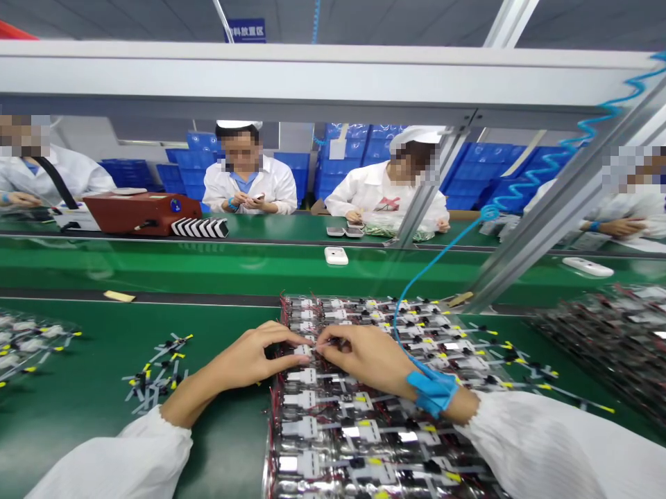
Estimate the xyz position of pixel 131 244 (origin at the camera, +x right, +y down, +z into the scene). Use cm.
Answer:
(-78.4, -2.9, 72.1)

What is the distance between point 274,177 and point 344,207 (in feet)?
1.33

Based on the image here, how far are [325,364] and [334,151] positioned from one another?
3088mm

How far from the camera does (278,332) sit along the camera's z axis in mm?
284

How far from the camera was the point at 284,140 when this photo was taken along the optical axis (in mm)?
4564

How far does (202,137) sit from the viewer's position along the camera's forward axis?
3016mm

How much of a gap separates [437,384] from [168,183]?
424.2cm

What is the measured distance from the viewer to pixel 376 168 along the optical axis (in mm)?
1062

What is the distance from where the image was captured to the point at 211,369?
0.757 feet

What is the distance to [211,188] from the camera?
1.09 metres

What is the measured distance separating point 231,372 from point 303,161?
3657 millimetres

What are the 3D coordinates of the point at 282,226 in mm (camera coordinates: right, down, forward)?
(-296, -174, 1239)

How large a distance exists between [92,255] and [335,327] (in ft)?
3.82

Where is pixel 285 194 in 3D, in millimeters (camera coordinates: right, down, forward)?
(-259, -388, 1151)

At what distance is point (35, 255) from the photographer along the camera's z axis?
0.97 m

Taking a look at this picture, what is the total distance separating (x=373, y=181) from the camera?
107.4 centimetres

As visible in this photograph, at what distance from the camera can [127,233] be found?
25.81 inches

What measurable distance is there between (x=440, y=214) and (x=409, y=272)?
1.301 ft
